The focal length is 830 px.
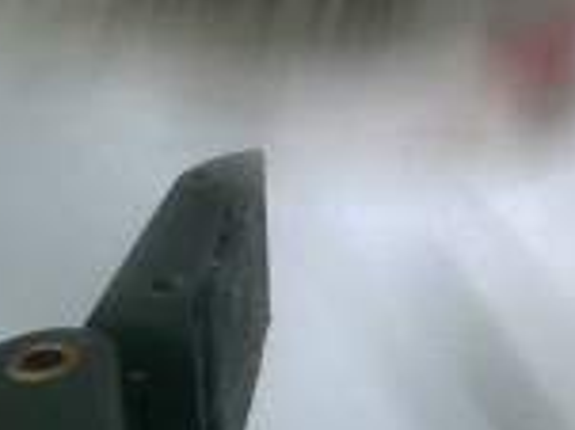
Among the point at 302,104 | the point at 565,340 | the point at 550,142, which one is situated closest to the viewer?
the point at 565,340

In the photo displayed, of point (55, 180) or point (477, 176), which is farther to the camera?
point (55, 180)

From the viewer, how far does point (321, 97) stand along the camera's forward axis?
18.8 centimetres

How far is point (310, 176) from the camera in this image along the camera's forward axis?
17.7 cm

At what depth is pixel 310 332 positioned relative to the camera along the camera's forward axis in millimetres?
159

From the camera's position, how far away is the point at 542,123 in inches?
6.61

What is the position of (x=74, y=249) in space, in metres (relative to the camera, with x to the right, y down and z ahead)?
(-0.045, 0.007, 0.186)

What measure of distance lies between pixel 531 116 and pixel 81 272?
10.1 centimetres

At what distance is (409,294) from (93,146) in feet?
0.283

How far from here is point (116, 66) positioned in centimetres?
21.2

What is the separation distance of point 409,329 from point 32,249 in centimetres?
8.7

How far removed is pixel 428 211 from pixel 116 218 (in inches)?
2.71

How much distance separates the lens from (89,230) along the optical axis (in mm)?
187

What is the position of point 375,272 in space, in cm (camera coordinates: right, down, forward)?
(1.7, 1.1, 16.2)

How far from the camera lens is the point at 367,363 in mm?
153

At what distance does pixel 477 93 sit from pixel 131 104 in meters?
0.083

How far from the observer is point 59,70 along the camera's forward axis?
0.709 feet

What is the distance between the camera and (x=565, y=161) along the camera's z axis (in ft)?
0.531

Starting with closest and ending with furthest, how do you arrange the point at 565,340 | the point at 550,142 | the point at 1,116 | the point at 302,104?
the point at 565,340, the point at 550,142, the point at 302,104, the point at 1,116

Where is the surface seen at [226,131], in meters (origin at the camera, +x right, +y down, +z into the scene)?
(-0.013, -0.019, 0.191)

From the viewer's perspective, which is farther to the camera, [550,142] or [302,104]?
[302,104]
